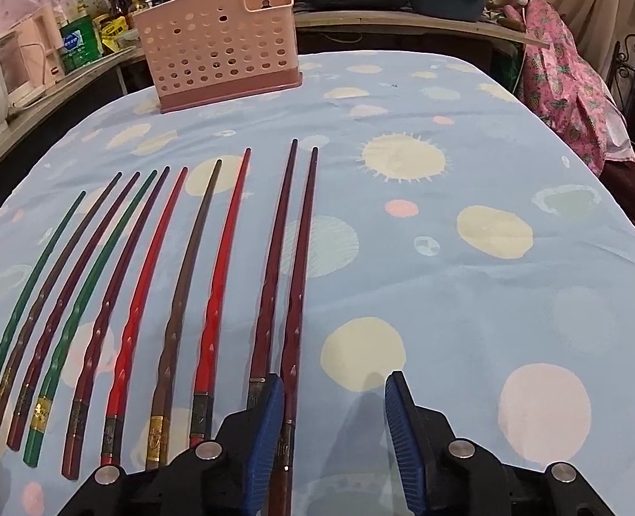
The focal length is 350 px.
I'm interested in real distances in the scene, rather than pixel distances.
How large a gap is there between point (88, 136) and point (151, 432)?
1.513 feet

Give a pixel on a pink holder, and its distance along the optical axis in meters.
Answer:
(219, 51), 0.347 meters

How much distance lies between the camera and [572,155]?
249 mm

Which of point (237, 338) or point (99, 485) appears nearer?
point (99, 485)

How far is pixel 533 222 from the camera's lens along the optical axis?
189mm

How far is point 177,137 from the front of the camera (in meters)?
0.32

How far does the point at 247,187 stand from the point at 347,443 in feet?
0.59

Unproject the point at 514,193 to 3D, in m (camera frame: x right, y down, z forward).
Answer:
(0.133, -0.048, 0.210)

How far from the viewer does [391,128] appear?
27.9 cm

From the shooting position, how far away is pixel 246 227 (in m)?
0.21

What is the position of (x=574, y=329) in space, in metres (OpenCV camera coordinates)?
(0.127, 0.032, 0.135)

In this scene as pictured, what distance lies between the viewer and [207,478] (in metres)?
0.06

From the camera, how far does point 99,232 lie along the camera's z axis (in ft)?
0.75

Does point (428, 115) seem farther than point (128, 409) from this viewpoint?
Yes

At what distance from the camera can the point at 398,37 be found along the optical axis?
788 millimetres

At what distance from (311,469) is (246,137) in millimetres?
265

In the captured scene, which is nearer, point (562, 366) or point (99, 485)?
point (99, 485)

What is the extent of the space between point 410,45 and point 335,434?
97.5 centimetres
